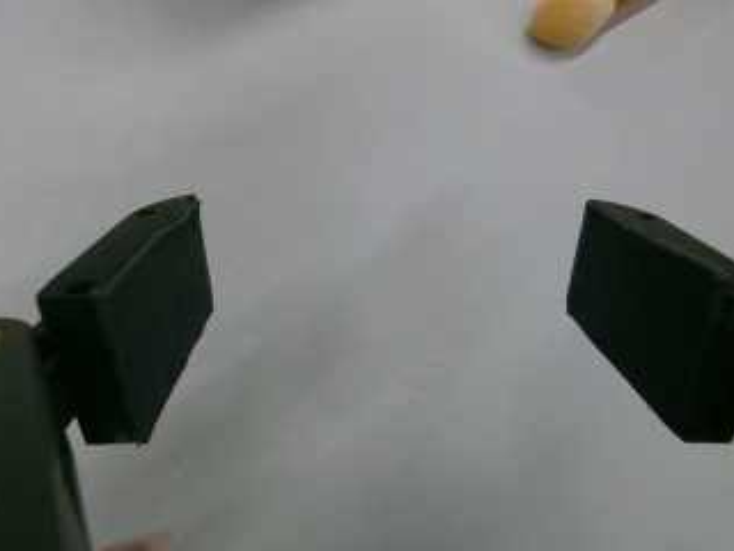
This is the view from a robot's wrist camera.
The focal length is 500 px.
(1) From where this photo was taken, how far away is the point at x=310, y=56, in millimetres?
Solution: Roughly 188 mm.
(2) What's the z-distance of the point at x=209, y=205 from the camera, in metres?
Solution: Roughly 0.157 m.
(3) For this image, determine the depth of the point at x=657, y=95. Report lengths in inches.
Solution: Roughly 8.1 in.
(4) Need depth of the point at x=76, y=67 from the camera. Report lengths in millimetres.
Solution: Roughly 171 mm.
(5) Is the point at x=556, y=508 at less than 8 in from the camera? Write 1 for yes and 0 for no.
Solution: 1
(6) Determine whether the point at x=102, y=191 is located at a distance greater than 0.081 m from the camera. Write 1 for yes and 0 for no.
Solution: 1
